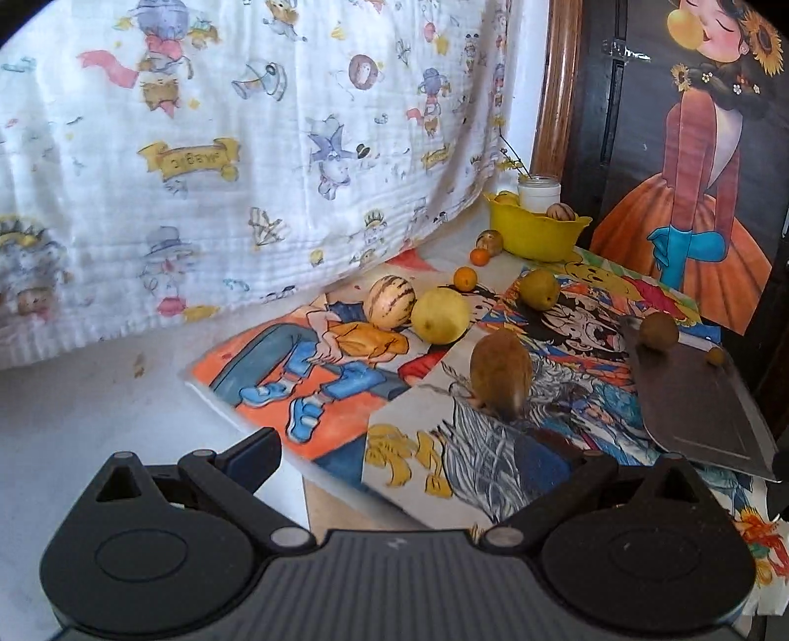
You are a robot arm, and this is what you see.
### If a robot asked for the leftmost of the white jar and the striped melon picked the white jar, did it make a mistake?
Yes

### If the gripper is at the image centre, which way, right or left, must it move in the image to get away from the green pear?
Left

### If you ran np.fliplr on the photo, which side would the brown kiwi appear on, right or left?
Left

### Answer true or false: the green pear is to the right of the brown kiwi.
False

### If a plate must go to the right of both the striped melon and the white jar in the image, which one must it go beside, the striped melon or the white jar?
The white jar

